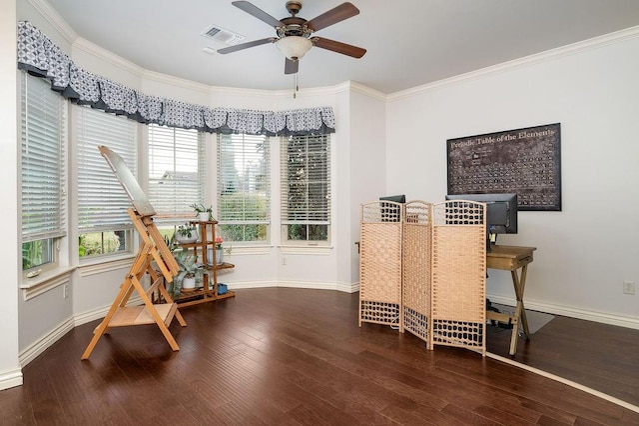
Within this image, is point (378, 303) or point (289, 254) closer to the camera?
point (378, 303)

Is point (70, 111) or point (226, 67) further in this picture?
point (226, 67)

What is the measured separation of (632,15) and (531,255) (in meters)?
2.38

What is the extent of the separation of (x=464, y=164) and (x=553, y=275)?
1674mm

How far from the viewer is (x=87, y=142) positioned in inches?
142

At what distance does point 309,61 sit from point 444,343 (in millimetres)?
3385

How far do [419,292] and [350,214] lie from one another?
194cm

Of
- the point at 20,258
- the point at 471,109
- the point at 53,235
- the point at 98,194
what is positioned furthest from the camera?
the point at 471,109

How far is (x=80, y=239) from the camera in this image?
3.64 meters

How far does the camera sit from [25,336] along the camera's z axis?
264 centimetres

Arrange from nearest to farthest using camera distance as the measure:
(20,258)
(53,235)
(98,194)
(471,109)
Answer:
(20,258) < (53,235) < (98,194) < (471,109)

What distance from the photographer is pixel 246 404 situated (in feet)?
6.95

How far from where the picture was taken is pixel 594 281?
3.59 metres

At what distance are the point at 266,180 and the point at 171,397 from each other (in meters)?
3.45

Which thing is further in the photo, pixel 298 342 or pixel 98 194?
pixel 98 194

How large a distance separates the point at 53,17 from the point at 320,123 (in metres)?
3.09

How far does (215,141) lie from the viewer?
197 inches

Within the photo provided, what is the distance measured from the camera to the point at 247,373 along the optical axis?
2500 mm

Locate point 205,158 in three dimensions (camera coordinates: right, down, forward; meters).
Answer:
(-1.66, -0.79, 4.91)

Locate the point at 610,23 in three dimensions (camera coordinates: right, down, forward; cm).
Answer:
(279, -181, 323)

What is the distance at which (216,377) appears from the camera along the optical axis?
245 cm

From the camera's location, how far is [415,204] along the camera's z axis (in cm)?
495

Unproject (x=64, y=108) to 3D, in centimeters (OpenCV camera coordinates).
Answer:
(-253, -104, 335)
